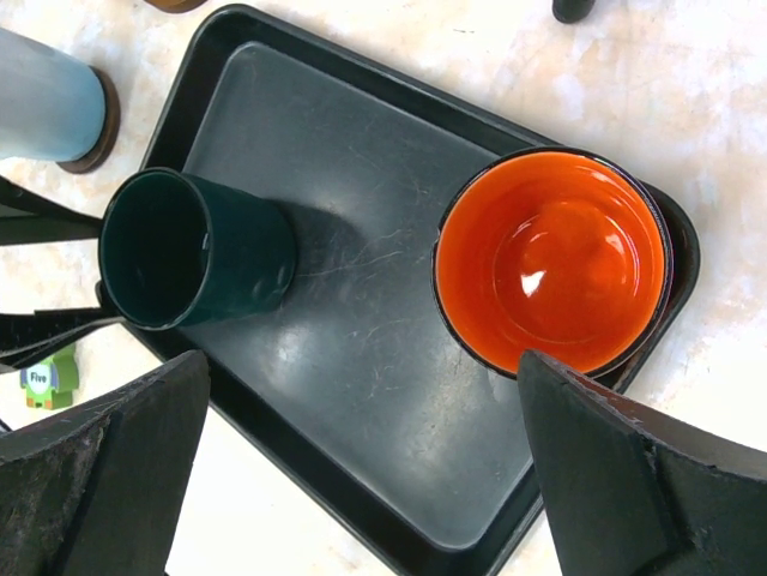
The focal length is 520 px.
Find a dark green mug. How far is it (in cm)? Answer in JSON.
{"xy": [180, 249], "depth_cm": 33.7}
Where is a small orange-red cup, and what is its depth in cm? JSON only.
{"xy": [554, 251], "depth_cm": 26.7}
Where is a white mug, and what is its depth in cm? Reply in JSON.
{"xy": [11, 95], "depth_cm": 34.8}
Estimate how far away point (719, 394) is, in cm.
24.3
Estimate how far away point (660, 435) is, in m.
0.09
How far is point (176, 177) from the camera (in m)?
0.28
